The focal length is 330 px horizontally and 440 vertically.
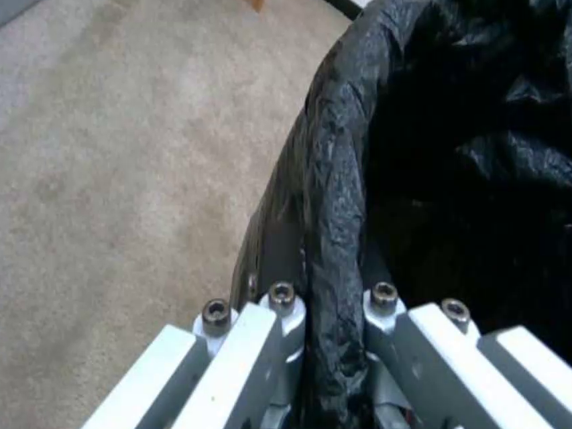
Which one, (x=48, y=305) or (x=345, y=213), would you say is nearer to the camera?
(x=345, y=213)

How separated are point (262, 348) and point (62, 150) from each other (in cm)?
52.3

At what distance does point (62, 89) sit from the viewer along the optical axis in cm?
52.4

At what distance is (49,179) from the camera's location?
0.448 meters

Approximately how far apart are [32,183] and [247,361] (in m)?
0.495

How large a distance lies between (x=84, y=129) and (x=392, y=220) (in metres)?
0.489

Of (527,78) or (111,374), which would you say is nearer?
(527,78)

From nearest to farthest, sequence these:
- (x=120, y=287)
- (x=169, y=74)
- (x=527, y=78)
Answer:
(x=527, y=78) < (x=120, y=287) < (x=169, y=74)

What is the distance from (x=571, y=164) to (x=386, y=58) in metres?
0.150

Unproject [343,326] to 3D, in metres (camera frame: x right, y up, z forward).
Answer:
(0.016, -0.022, 0.088)

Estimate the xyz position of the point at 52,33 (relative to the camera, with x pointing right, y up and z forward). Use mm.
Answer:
(-409, 239, 567)

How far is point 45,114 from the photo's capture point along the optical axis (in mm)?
490

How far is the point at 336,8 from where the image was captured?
1.237 m

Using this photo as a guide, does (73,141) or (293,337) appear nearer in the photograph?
(293,337)

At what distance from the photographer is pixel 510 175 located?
206 mm

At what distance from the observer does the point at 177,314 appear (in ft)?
1.459

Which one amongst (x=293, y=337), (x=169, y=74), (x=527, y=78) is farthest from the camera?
(x=169, y=74)

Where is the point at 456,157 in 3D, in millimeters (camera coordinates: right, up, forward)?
(109, 27, 210)

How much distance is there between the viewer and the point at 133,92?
0.592 metres

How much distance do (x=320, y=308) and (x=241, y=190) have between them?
0.525 meters

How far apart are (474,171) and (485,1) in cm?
8.3

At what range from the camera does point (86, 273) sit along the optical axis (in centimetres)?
41.5

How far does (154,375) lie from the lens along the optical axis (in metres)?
0.070
